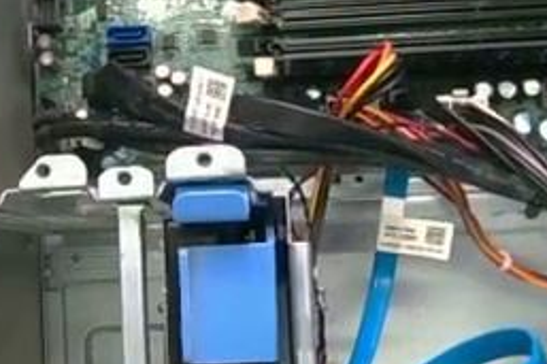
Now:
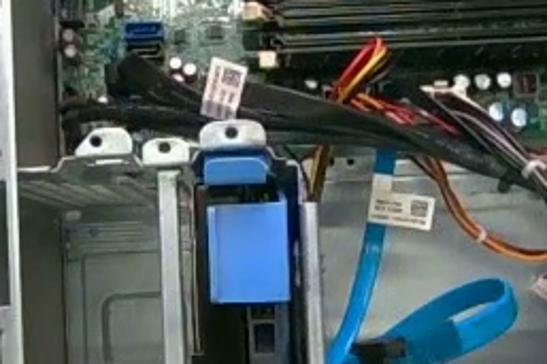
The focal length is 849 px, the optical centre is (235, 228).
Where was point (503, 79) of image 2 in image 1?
[530, 87]
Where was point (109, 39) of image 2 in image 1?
[90, 45]
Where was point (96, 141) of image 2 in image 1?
[44, 171]
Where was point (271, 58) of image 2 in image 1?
[268, 65]
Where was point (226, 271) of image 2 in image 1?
[201, 326]
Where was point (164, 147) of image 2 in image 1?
[125, 178]
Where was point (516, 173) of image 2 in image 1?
[546, 197]
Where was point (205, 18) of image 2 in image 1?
[196, 20]
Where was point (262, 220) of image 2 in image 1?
[245, 264]
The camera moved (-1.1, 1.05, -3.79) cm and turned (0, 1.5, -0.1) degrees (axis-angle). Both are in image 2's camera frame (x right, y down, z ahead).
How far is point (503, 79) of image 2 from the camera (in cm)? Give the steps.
Match in image 1: (530, 87)
Lens distortion: small
With the camera's turn undone = (530, 87) rotated by (0, -1.5, 0.1) degrees = (506, 89)
Parallax in y = 89 - 79 = 10 px
Pixels from centre = 89 - 228 = -139 px
Depth = (focal length * move down - pixels from centre * move ahead) / parallax = (849 * 1.05 - (-139) * (-3.79)) / 10 = (891.45 - 526.81) / 10 = 364.64 / 10 = 36.5 cm
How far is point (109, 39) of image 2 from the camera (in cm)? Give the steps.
Match in image 1: (90, 45)
Lens distortion: small
With the camera's turn undone = (90, 45) rotated by (0, -1.5, 0.1) degrees = (67, 44)
Parallax in x = 67 - 109 = -42 px
Pixels from centre = 67 - 235 = -168 px
Depth = (focal length * move right - pixels from centre * move ahead) / parallax = (849 * (-1.1) - (-168) * (-3.79)) / (-42) = (-933.9 - 636.72) / (-42) = -1570.62 / (-42) = 37.4 cm
